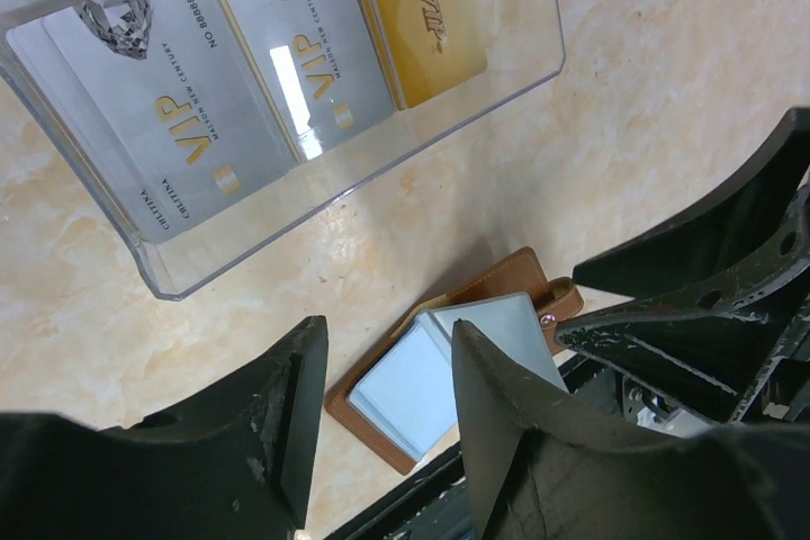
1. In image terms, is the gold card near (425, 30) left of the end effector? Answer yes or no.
no
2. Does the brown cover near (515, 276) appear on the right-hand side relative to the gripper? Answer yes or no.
yes
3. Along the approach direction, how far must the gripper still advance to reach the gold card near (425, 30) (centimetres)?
15.0
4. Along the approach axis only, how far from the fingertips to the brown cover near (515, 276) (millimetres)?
109
